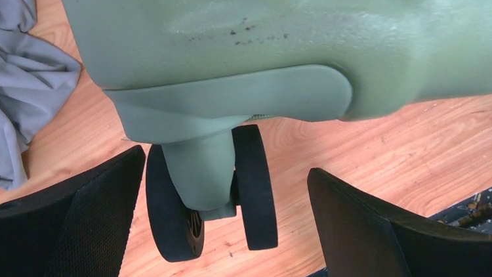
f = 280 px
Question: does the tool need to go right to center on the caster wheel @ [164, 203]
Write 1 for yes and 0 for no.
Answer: 0

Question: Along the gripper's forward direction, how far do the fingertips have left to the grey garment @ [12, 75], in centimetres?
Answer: Looks like 10.8 cm.

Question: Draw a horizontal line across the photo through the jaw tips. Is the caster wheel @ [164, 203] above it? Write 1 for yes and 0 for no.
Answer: 0.

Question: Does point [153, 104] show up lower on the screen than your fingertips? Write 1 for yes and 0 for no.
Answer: 0.

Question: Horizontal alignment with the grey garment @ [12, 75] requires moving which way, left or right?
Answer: Left, judging by the image.

